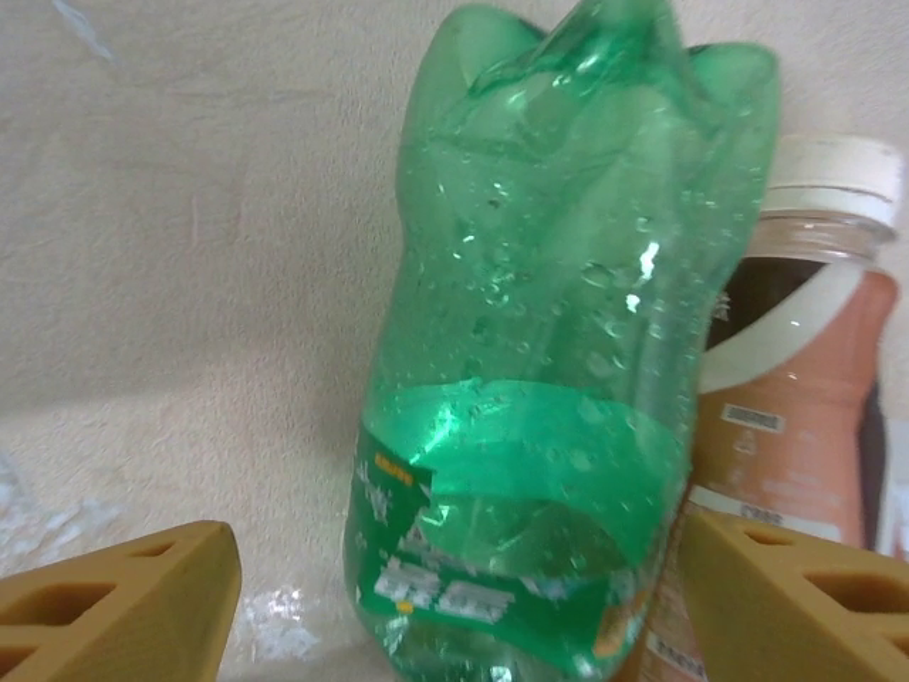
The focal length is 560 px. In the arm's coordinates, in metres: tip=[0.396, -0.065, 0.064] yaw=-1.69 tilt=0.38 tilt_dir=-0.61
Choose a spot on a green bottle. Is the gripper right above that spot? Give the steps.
Green bottle: at (554, 385)
Going straight down, the gripper lands at: (453, 539)
Gap right in the picture ≈ 0.012 m
Gap up in the picture ≈ 0.029 m
Picture right, in the arm's axes = (cos(yaw), sin(yaw)) = (cos(-1.69), sin(-1.69)) = (-0.119, -0.993)
Picture up, in the arm's axes = (-sin(yaw), cos(yaw)) = (0.993, -0.119)
Move = gap right × picture right + gap up × picture up = 0.012 × (-0.119, -0.993) + 0.029 × (0.993, -0.119) = (0.027, -0.015) m
Target = tip + move = (0.396, -0.065) + (0.027, -0.015) = (0.423, -0.080) m
Distance to move = √(0.027² + (-0.015)²) = 0.031 m
Lined up (within 0.02 m)? 0.031 ≥ 0.02, so no
